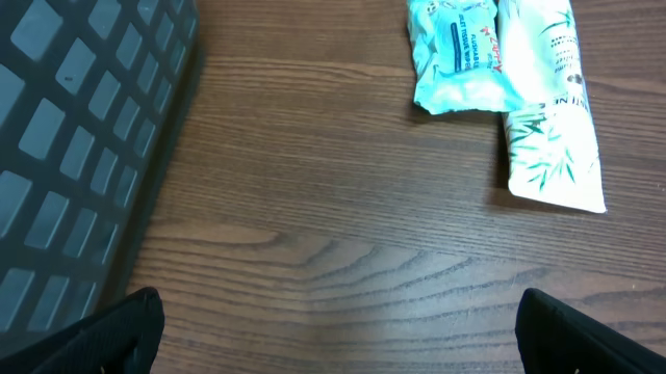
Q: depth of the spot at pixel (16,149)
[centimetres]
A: I'd say 13.2cm.
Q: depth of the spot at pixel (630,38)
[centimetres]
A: I'd say 28.4cm.
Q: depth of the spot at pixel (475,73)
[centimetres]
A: I'd say 24.3cm.
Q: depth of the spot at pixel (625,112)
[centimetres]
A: I'd say 25.8cm.
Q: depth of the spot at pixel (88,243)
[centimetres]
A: I'd say 17.8cm.
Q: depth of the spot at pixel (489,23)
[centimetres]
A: I'd say 25.6cm.
